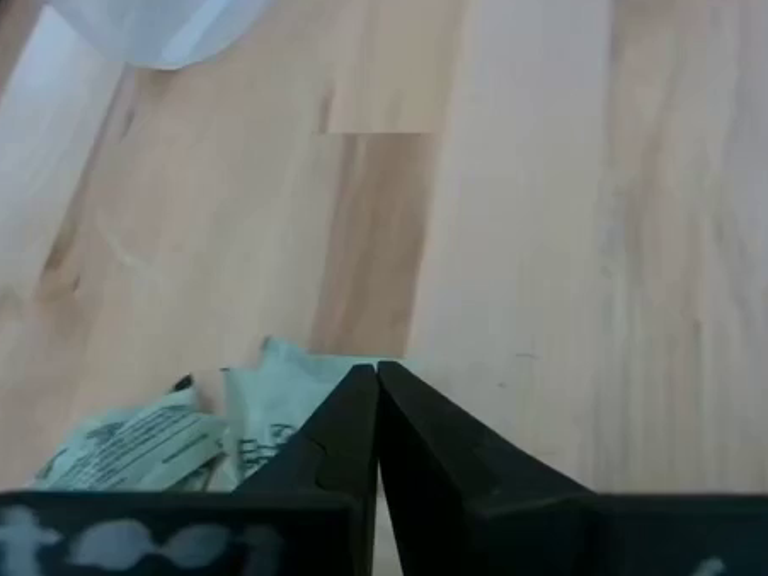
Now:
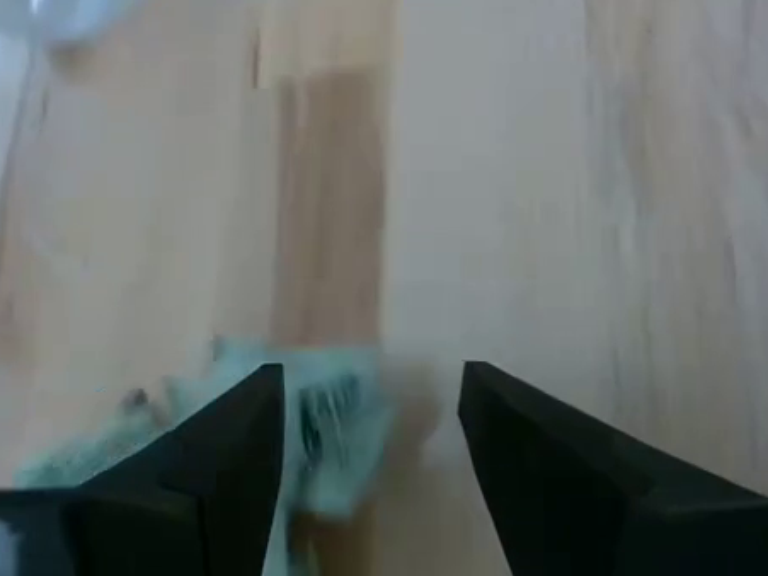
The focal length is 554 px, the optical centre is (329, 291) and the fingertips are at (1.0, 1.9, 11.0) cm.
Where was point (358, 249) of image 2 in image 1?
[395, 279]
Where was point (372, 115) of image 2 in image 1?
[420, 173]
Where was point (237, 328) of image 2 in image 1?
[281, 330]
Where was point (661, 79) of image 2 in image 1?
[660, 186]
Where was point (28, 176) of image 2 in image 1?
[106, 176]
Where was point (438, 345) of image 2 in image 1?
[454, 364]
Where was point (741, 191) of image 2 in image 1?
[712, 283]
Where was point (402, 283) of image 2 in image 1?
[430, 311]
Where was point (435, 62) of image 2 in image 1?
[478, 140]
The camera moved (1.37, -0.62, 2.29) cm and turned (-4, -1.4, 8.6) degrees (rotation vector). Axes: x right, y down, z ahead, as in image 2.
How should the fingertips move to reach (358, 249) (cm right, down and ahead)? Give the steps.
Match in image 1: (395, 279)
Lens distortion: small
With the camera's turn undone = (395, 279) rotated by (4, 1.4, -8.6) degrees = (404, 229)
Disparity in x = 404 - 358 = 46 px
Pixels from centre = 404 - 329 = 75 px
Depth = (focal length * move right - pixels from centre * move ahead) / disparity = (554 * 1.37 - 75 * 2.29) / 46 = (758.98 - 171.75) / 46 = 587.23 / 46 = 12.8 cm
Right of the camera = (x - centre x) * depth / focal length = (358 - 329) * 12.8 / 554 = 0.7 cm
Down from the camera = (y - centre y) * depth / focal length = (249 - 291) * 12.8 / 554 = -1.0 cm
From the fingertips = (right, down, depth) - fingertips = (0.7, -1.0, 12.8) - (1.0, 1.9, 11.0) = (-0.3, -2.9, 1.8) cm
Between the fingers? no
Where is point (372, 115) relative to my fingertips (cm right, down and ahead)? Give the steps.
Match in image 1: (420, 173)
Lens distortion: small
With the camera's turn undone = (420, 173) rotated by (4, 1.4, -8.6) degrees = (414, 118)
Disparity in x = 414 - 372 = 42 px
Pixels from centre = 414 - 329 = 85 px
Depth = (focal length * move right - pixels from centre * move ahead) / disparity = (554 * 1.37 - 85 * 2.29) / 42 = (758.98 - 194.65) / 42 = 564.33 / 42 = 13.4 cm
Right of the camera = (x - centre x) * depth / focal length = (372 - 329) * 13.4 / 554 = 1.0 cm
Down from the camera = (y - centre y) * depth / focal length = (115 - 291) * 13.4 / 554 = -4.3 cm
From the fingertips = (right, down, depth) - fingertips = (1.0, -4.3, 13.4) - (1.0, 1.9, 11.0) = (0.0, -6.2, 2.4) cm
Between the fingers? no
